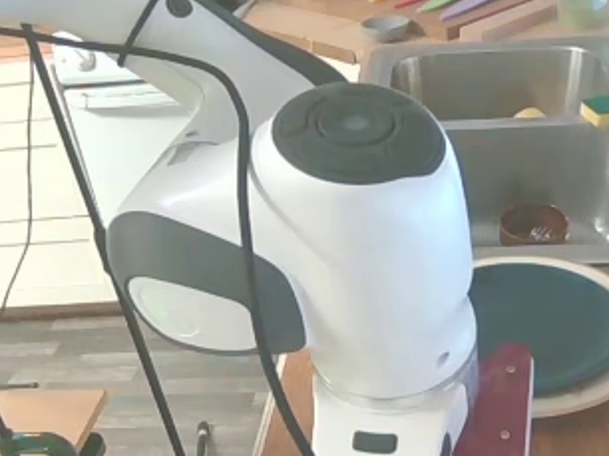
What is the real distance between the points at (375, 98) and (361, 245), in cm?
6.6
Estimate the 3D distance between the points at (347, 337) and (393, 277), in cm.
4.6
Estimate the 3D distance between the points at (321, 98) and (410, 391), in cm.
14.6
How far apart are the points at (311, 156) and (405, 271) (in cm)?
6.2
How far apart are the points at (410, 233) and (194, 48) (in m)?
0.185
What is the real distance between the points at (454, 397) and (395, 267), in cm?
9.7
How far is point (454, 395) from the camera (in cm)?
38.8
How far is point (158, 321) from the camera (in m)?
0.381
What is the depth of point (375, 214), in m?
0.307
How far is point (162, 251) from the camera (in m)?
0.347
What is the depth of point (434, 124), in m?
0.328
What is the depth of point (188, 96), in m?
0.447
